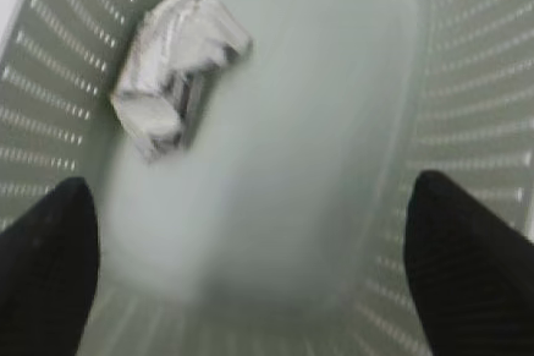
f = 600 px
Current distance from fingertips to the waste paper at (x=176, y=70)?
[A] 0.134 metres [B] 0.216 metres [C] 0.082 metres
[A] 0.134 metres
Compute the distance along the gripper's forward axis from the finger tips to the basket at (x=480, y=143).
[A] 0.073 metres [B] 0.138 metres
[A] 0.073 metres
Should the end effector go left or right so it's aligned with the basket?
[A] right [B] left
[A] right
